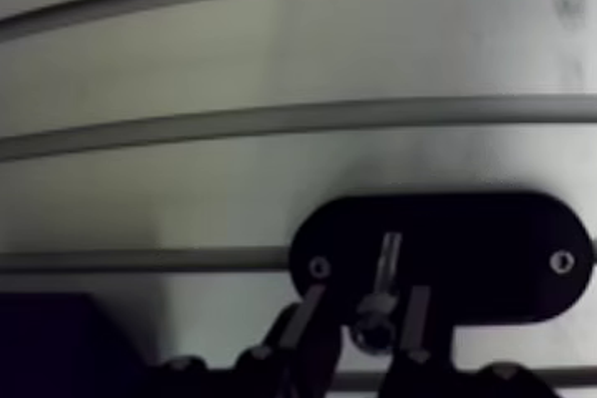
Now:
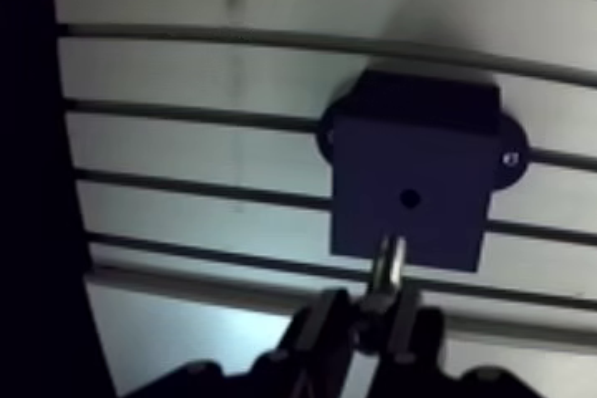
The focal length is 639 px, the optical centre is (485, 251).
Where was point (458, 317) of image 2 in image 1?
out of view
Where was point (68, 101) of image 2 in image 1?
out of view
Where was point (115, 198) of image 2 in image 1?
out of view
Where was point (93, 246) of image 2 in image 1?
out of view
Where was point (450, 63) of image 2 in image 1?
[43, 273]
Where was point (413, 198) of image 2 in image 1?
out of view
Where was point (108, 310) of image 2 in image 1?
out of view
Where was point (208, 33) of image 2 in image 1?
out of view
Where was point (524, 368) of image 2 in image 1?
out of view
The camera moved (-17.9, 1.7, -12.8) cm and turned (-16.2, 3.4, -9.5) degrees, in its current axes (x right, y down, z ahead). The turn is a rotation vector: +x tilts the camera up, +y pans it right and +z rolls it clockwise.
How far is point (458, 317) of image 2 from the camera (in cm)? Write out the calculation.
In image 1: out of view, so can't triangulate
Estimated depth ≈ 42.5 cm
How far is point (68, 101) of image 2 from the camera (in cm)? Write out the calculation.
In image 1: out of view, so can't triangulate
Estimated depth ≈ 33.6 cm
